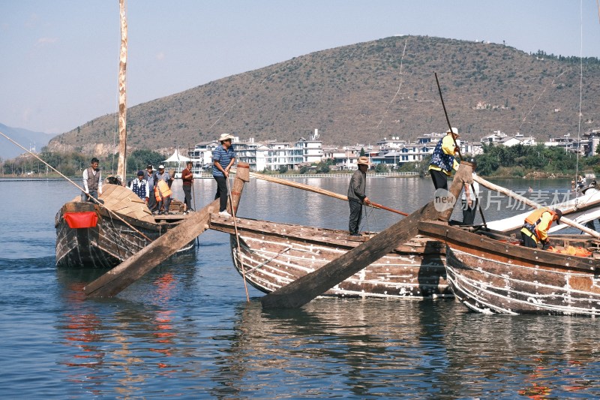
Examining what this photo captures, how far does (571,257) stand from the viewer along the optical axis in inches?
562

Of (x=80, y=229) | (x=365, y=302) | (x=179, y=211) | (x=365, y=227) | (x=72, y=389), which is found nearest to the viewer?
(x=72, y=389)

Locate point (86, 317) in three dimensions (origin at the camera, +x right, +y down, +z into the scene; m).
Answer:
(-4.09, 2.25, 15.97)

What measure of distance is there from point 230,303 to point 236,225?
2.58 m

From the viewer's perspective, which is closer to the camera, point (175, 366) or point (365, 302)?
point (175, 366)

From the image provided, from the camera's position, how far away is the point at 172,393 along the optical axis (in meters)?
11.1

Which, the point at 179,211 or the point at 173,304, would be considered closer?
the point at 173,304

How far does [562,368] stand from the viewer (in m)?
12.2

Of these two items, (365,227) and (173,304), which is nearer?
(173,304)

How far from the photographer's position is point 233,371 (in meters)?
12.2

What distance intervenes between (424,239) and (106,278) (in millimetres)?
6438

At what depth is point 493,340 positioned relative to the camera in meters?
13.8

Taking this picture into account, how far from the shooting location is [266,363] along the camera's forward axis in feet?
41.4

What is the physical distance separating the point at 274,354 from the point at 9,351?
13.9ft

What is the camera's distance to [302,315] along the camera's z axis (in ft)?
52.0

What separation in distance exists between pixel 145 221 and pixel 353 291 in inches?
298

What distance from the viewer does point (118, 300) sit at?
1766 centimetres

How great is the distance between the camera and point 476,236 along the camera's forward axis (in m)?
14.5

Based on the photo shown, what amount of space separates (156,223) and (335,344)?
1010cm

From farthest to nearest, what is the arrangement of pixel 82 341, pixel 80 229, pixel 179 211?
pixel 179 211 > pixel 80 229 > pixel 82 341

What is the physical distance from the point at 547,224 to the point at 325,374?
225 inches

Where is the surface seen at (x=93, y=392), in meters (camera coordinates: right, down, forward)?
(-2.79, 2.60, 11.23)

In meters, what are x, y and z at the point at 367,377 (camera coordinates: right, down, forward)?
(0.96, 2.52, 11.86)
